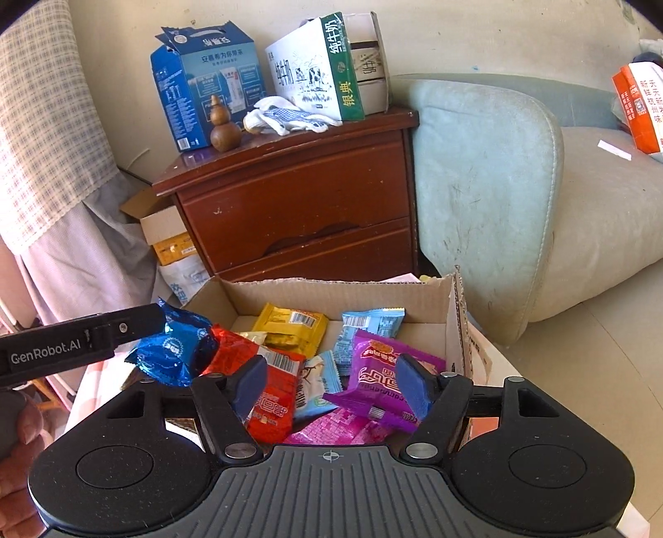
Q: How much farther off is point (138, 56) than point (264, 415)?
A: approximately 33.5 cm
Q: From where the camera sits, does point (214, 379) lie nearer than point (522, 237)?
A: yes
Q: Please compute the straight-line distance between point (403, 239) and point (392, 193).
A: approximately 11.7 cm
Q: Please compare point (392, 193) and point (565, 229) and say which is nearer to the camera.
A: point (565, 229)
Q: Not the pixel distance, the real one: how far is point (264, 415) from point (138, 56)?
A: approximately 96.5 cm
